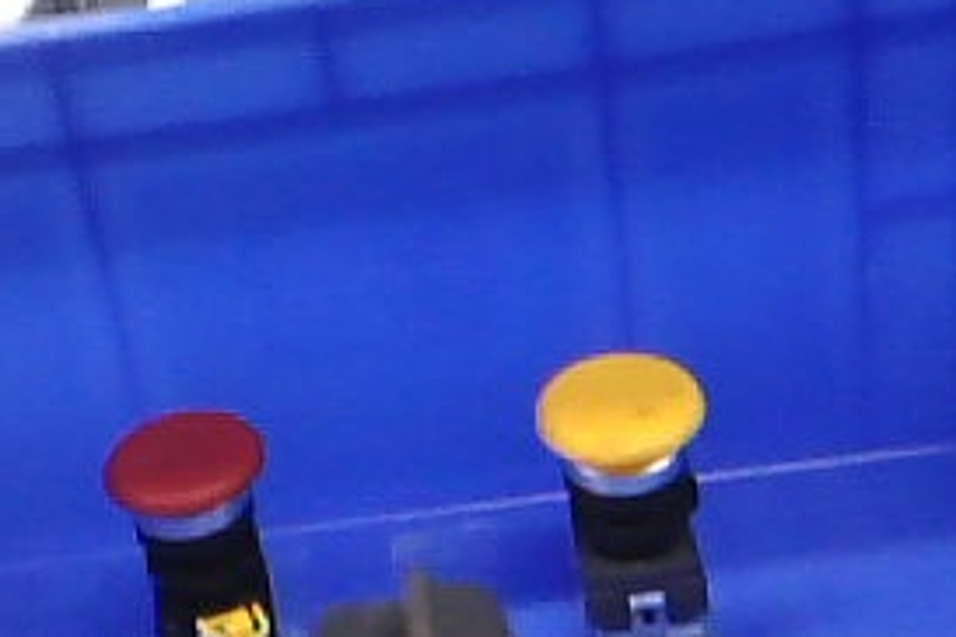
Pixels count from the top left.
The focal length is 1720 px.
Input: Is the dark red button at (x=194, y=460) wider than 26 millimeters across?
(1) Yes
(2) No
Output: 1
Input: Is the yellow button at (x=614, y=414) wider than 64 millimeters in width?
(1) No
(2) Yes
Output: 1
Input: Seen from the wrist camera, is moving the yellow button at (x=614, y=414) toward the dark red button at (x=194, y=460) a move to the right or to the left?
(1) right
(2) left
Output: 2
